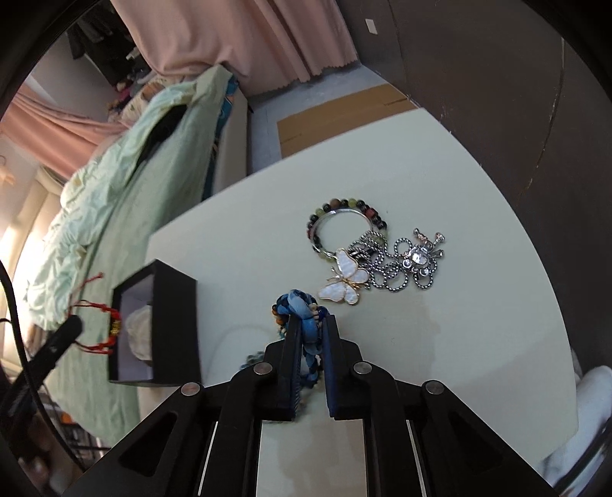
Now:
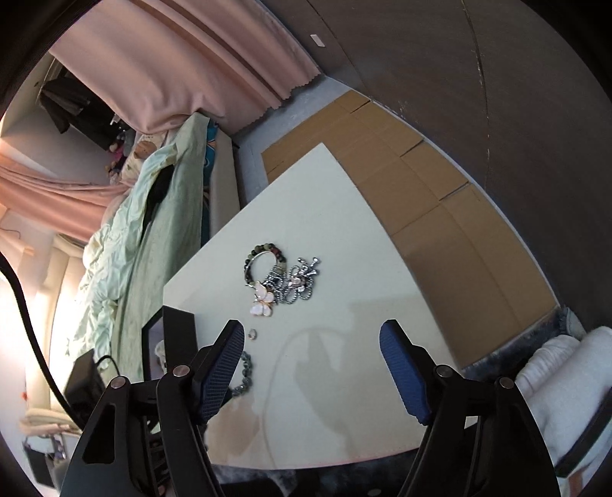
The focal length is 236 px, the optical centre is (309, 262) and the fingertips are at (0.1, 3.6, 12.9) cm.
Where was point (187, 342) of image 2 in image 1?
[183, 318]
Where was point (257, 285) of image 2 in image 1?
[340, 255]
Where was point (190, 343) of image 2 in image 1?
[186, 319]
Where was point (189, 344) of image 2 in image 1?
[184, 322]
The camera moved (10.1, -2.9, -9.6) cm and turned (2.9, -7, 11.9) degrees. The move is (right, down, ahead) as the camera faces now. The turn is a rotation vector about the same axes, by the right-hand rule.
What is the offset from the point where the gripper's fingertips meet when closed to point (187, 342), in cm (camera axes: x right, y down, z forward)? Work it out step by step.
In image 1: (183, 318)
Lens distortion: too large to triangulate
Depth by eye: about 30.4 cm
Right of the camera: about -18.1 cm
Down from the camera: about 11.8 cm
Offset = (right, down, depth) - fingertips = (-18.1, 11.8, 30.4) - (0.1, 3.6, 12.9) = (-18.2, 8.2, 17.5) cm
Would the fingertips close on that exact spot? no
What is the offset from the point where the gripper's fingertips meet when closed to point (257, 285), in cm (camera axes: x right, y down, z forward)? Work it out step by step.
In image 1: (340, 255)
Lens distortion: small
With the camera's turn undone = (340, 255) rotated by (-2.9, 7, -11.9) degrees = (369, 257)
Shift in x = 369 - 257 = 112 px
Pixels from centre = 369 - 309 = 60 px
Depth = (focal length * move right - pixels from centre * move ahead) / shift = (236 * 10.1 - 60 * (-9.6)) / 112 = (2383.6 - (-576)) / 112 = 2959.6 / 112 = 26.4 cm
Right of the camera = (x - centre x) * depth / focal length = (257 - 309) * 26.4 / 236 = -5.8 cm
Down from the camera = (y - centre y) * depth / focal length = (285 - 262) * 26.4 / 236 = 2.6 cm
Offset = (right, down, depth) - fingertips = (-5.8, 2.6, 26.4) - (0.1, 3.6, 12.9) = (-5.9, -1.0, 13.5) cm
Would the fingertips close on that exact spot? no
